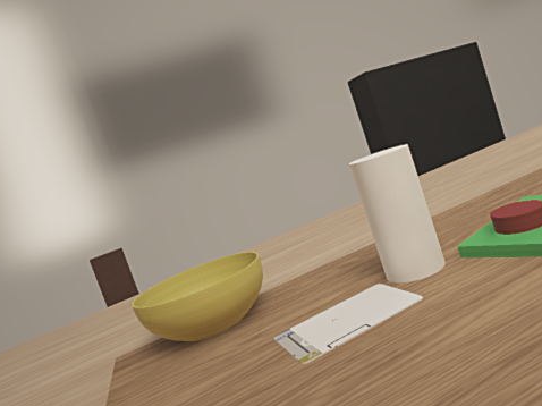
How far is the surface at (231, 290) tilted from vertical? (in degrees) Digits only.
8
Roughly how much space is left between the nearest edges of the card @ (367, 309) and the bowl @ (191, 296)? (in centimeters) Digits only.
4
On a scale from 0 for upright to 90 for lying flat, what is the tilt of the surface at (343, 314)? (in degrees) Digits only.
90
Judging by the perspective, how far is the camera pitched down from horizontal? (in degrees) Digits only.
5
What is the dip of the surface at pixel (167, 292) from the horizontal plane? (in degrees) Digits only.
82
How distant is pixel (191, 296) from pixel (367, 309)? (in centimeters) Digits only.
12
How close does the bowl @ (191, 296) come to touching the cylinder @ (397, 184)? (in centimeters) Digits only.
9
